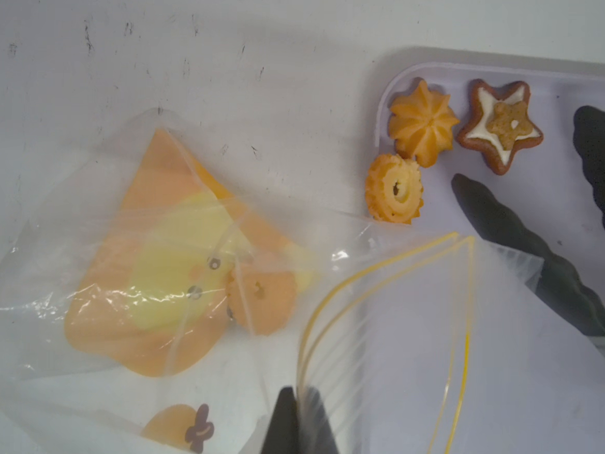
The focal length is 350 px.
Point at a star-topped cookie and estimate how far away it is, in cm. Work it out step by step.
Pixel: (500, 131)
Edges: (491, 169), (515, 82)
Size in the image = √((515 - 491)² + (169 - 82)²) = 90 px
Real size ≈ 5.4 cm
Depth = focal length · real size / size in the image = 350 · 5.4 / 90 = 21.0 cm
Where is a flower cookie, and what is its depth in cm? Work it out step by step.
Pixel: (393, 187)
Edges: (365, 188), (423, 188)
Size in the image = 423 - 365 = 58 px
Real size ≈ 3.6 cm
Depth = focal length · real size / size in the image = 350 · 3.6 / 58 = 21.7 cm
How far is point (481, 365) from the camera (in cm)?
21.6
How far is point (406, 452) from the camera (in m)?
0.212
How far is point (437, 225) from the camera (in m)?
0.216
